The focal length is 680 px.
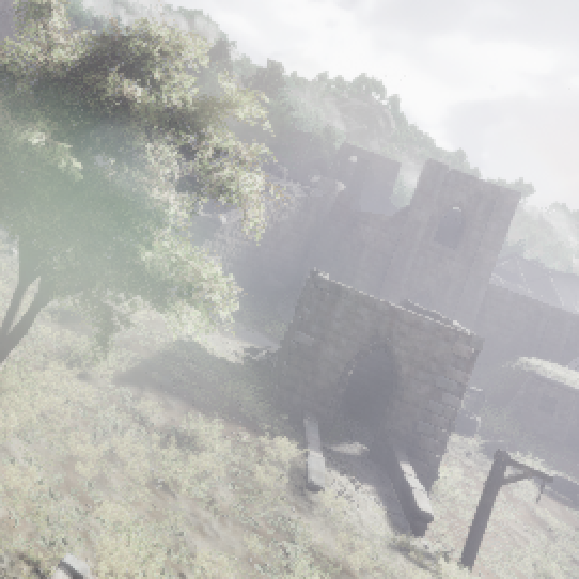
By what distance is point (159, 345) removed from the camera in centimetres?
2401

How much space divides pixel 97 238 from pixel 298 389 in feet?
42.9

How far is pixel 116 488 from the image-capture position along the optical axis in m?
16.3

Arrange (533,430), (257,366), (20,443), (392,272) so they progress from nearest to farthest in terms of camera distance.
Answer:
(20,443) → (257,366) → (533,430) → (392,272)

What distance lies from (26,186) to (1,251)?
12.3 m

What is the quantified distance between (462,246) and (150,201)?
35585 mm

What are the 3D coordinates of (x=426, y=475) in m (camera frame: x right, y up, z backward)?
(4.41, -5.94, -26.17)

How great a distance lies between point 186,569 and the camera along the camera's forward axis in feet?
49.5

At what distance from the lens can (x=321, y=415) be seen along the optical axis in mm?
25927

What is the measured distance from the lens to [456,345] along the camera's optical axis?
25.7 m

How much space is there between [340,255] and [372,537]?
92.4ft

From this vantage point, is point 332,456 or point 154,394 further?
point 332,456

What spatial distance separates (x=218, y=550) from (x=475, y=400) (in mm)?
25997

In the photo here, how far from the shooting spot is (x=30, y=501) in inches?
549

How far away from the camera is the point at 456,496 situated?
91.8ft

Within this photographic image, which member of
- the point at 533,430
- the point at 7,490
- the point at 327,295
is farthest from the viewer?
the point at 533,430

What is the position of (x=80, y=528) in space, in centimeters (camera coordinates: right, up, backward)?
(-417, -450, -1418)

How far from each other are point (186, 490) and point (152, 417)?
9.41ft

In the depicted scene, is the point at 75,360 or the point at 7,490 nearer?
the point at 7,490

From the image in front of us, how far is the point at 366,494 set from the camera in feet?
73.0

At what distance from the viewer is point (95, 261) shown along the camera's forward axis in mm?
13498

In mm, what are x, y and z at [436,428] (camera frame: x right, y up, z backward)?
(4809, -4384, -25959)

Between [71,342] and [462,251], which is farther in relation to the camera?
[462,251]
